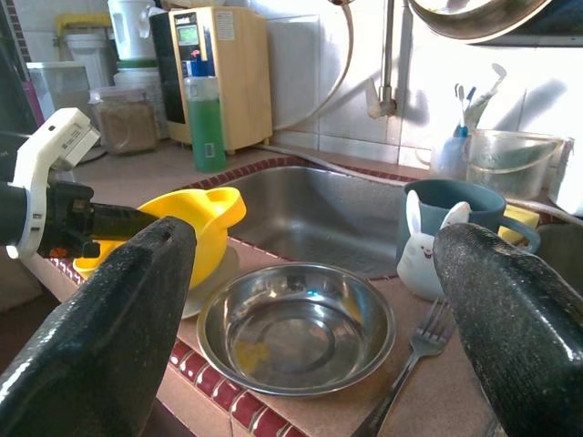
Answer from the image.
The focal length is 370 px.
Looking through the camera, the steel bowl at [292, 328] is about 31 cm away.
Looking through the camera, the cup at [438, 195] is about 36 cm away.
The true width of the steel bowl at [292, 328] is 14 cm.
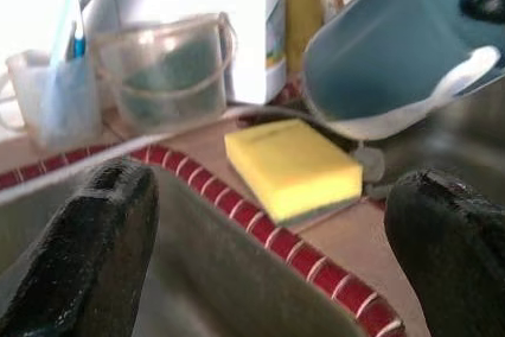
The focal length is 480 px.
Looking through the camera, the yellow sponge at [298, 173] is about 33 cm away.
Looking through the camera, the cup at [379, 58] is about 25 cm away.
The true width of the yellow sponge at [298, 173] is 7 cm.
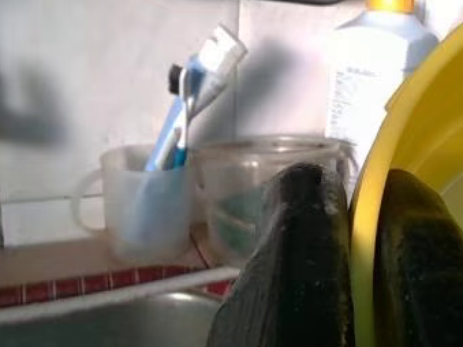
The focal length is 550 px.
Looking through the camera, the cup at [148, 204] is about 42 cm away.
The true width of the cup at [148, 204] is 9 cm.
